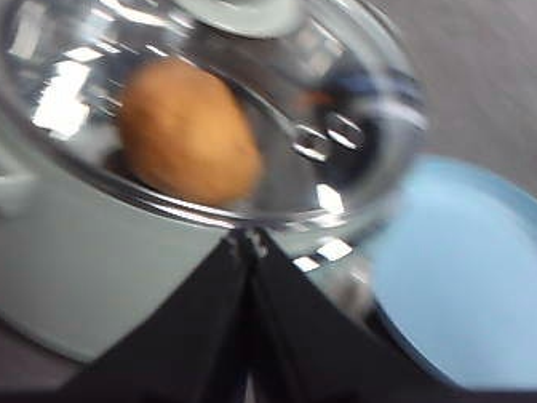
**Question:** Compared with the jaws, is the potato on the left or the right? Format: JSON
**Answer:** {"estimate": "left"}

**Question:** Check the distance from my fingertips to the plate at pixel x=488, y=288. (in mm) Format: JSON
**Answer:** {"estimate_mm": 405}

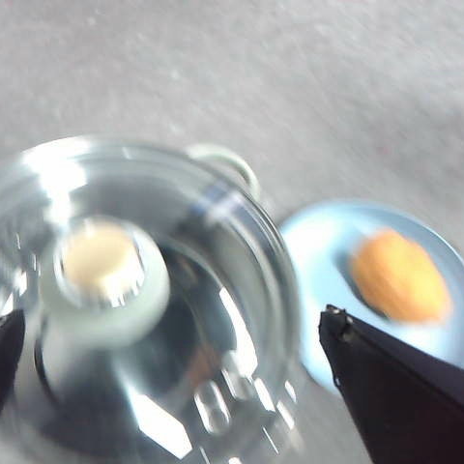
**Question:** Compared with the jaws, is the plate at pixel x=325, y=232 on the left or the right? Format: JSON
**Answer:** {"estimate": "right"}

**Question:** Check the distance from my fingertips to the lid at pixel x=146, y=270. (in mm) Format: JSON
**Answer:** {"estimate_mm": 114}

